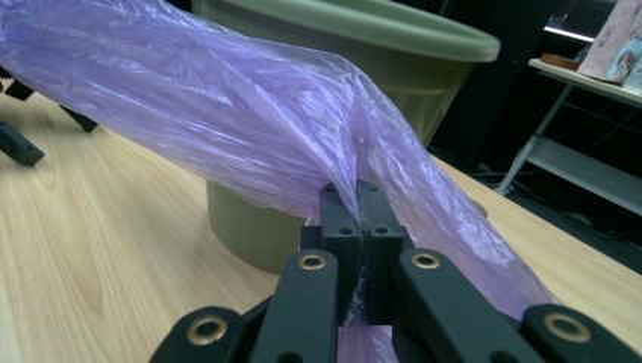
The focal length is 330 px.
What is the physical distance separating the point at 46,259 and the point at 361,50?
25.4 centimetres

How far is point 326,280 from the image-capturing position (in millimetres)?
63

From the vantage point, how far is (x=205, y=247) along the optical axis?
0.27 metres

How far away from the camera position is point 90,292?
0.22 metres

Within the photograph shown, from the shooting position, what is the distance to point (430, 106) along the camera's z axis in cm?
18.8

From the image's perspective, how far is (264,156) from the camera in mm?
121

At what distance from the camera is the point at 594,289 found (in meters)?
0.34

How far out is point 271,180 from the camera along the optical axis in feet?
0.40

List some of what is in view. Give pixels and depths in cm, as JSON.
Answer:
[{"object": "shelf", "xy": [591, 83], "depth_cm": 116.7}, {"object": "purple plastic bag", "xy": [250, 129], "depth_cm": 12.1}, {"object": "green bucket", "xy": [394, 58], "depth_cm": 15.6}]

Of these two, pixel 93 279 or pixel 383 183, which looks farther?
pixel 93 279

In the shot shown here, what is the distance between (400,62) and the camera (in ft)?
0.52

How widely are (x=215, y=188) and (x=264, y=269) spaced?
77mm

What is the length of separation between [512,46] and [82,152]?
1703 mm

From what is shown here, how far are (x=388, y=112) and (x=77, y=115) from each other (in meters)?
0.38

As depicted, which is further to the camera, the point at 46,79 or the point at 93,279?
the point at 93,279

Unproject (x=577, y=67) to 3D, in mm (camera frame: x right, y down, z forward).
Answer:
(1003, -446, 1273)

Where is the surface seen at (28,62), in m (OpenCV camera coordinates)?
(-0.136, -0.056, 0.153)

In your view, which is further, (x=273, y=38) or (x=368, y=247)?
(x=273, y=38)
